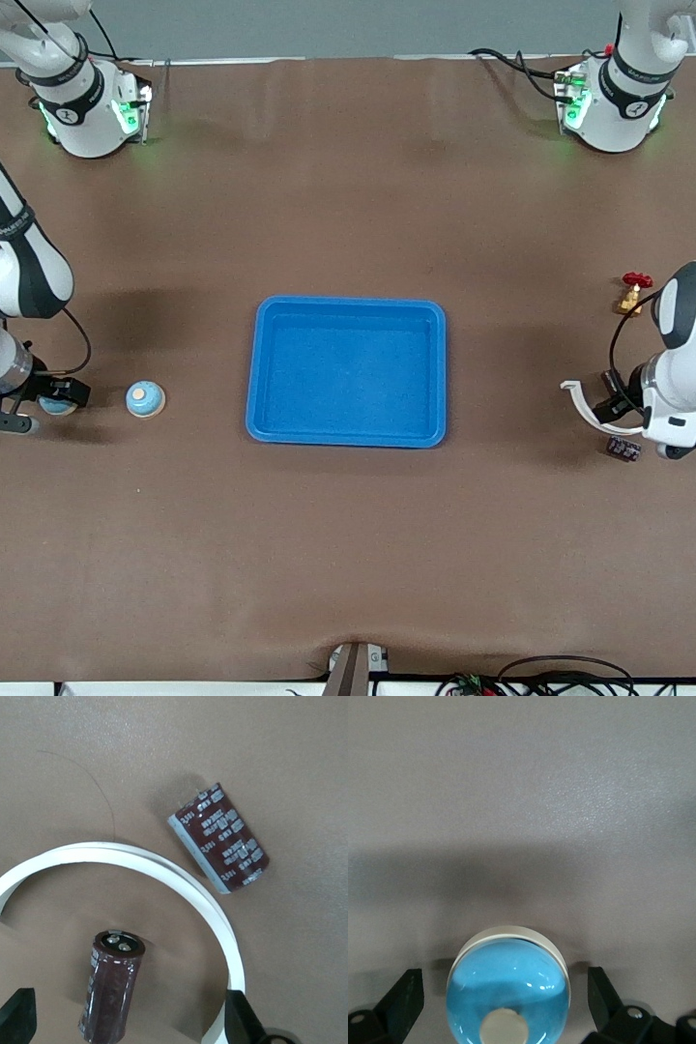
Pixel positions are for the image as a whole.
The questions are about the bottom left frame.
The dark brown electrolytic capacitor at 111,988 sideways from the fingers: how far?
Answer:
1 centimetre left
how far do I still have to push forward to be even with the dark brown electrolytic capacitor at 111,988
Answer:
1 centimetre
